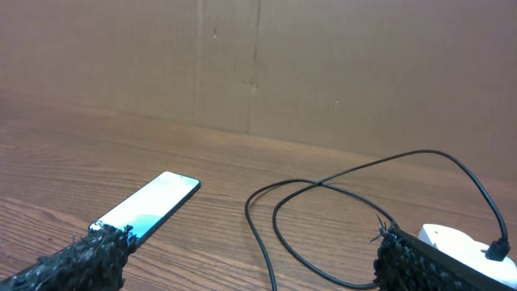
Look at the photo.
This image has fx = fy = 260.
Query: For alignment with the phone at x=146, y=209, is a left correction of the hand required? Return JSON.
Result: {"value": true}
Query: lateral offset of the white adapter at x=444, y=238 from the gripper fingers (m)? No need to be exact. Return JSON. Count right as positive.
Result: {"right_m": 0.24}
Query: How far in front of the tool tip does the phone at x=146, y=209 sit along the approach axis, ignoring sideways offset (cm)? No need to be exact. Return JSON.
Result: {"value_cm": 22}
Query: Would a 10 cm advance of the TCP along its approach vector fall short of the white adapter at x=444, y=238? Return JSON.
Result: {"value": true}
